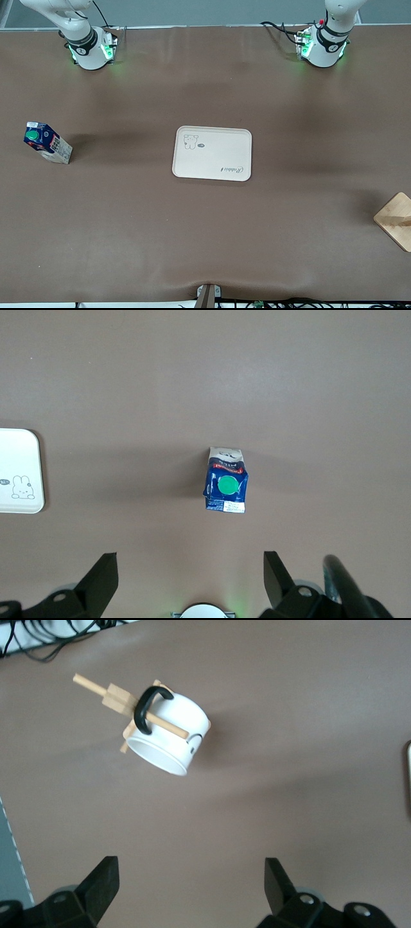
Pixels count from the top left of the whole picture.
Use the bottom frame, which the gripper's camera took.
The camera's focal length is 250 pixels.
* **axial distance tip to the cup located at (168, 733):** 163 millimetres
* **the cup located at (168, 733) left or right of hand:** left
